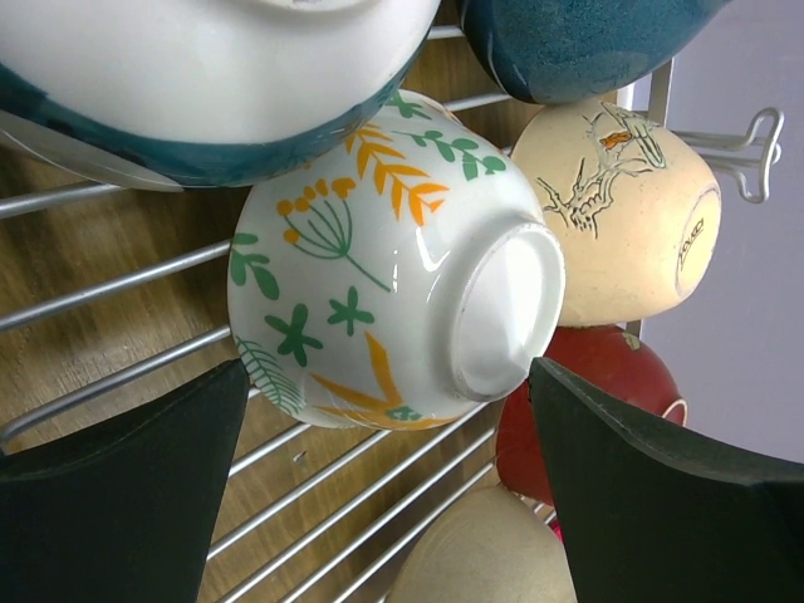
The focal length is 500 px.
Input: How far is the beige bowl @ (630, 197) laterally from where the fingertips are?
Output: right 0.094 m
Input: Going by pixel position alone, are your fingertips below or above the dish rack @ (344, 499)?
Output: above
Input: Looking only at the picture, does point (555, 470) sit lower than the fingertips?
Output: yep
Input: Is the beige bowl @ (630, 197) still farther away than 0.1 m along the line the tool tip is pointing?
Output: nope
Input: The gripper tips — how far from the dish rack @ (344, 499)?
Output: ~0.142 m
